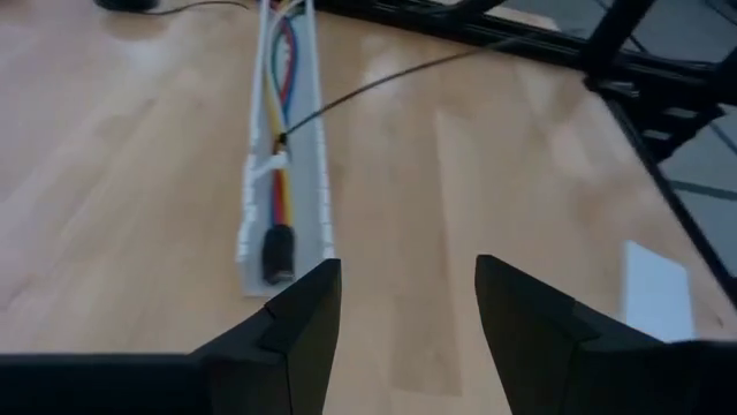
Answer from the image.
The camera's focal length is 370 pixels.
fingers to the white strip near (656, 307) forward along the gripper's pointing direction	15.5 centimeters
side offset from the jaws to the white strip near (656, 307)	21.7 centimeters to the right
